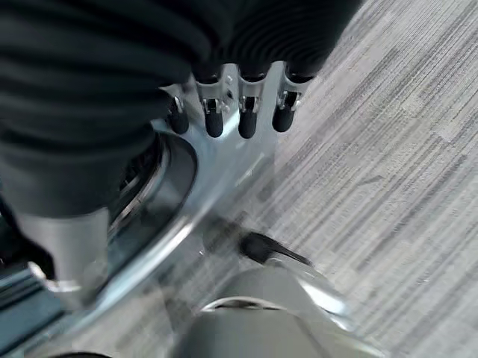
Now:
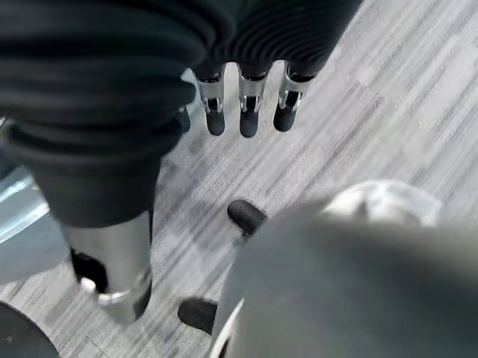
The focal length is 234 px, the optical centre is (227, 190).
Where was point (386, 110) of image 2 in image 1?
[469, 169]
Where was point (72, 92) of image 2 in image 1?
on the gripper
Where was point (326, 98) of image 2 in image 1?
[404, 154]
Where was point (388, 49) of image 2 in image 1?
[474, 105]
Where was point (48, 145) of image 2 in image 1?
on the gripper
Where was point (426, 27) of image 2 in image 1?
out of view
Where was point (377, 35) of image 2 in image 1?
[463, 89]
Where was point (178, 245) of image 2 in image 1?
hidden
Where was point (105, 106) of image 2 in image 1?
on the gripper
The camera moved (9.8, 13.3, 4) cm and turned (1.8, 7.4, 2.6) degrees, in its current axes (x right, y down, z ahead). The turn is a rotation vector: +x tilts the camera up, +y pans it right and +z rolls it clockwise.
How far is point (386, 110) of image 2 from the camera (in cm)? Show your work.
In image 1: (469, 169)
Lens distortion: small
Without the rotation = (469, 169) rotated by (-1.8, -7.4, -2.6) degrees = (412, 169)
Parallax in y = 169 - 110 = 59 px
Pixels from centre = 169 - 190 = -21 px
Depth = (focal length * move down - pixels from centre * move ahead) / parallax = (234 * 13.3 - (-21) * 4) / 59 = (3112.2 - (-84)) / 59 = 3196.2 / 59 = 54.2 cm
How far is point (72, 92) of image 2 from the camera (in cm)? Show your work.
In image 1: it moves with the camera, so can't triangulate
Depth ≈ 4.1 cm
